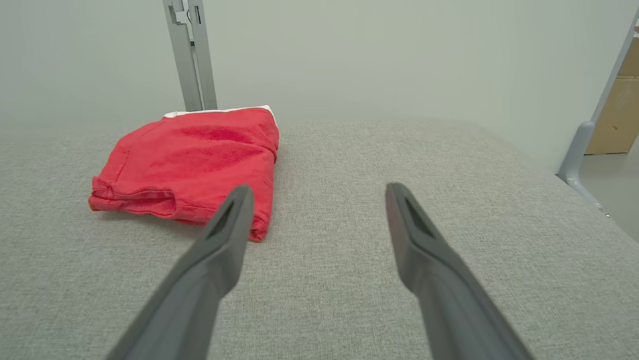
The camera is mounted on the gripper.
**I'd like the distance from the camera to pixel [572, 168].**
930 mm

**What depth would a depth sensor at the camera report for pixel [3, 346]?**
195 mm

**Could you check if pixel [161, 321] is closer to the camera than 100 mm?**
yep

**Compared with pixel [39, 354], is pixel [302, 227] closer to the camera?**
nope

**If I drew a straight line from pixel [302, 227] to pixel [40, 342], how long would it be?**
194 mm

